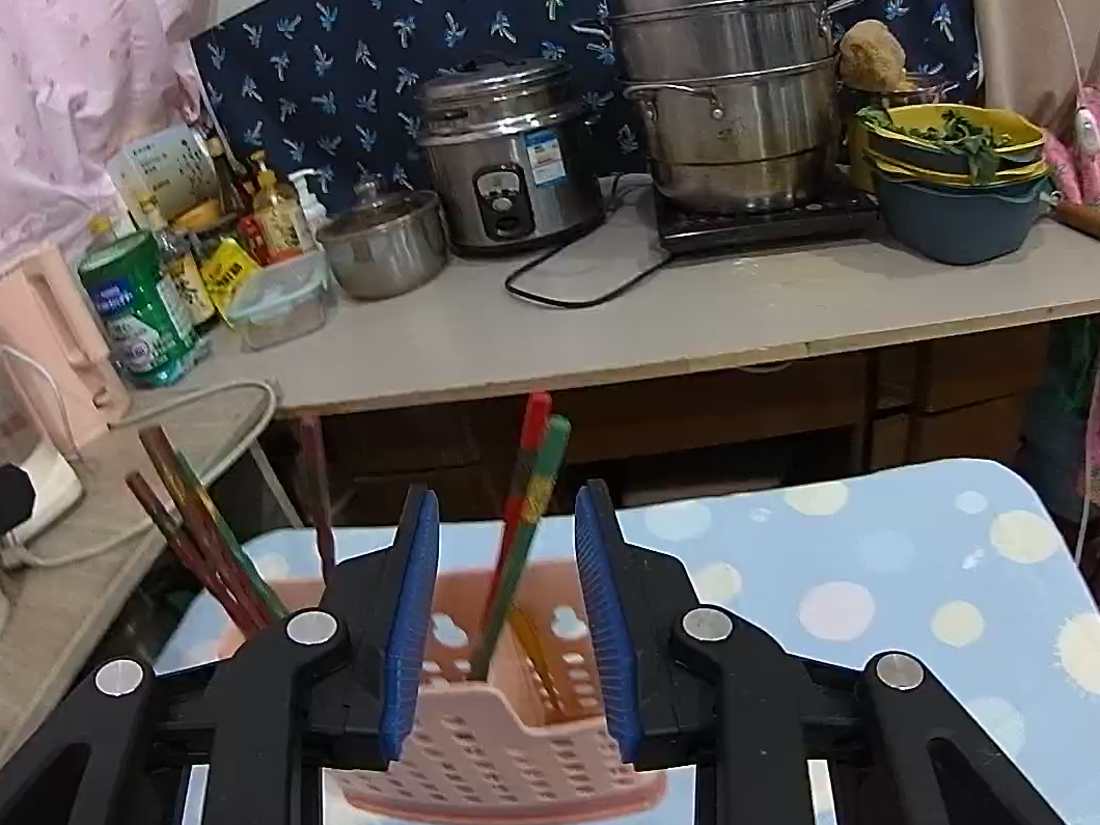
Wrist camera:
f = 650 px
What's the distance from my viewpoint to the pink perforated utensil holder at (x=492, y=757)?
24.0 centimetres

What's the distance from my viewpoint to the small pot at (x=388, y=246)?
87.5 centimetres

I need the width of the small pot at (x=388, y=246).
17.5 centimetres

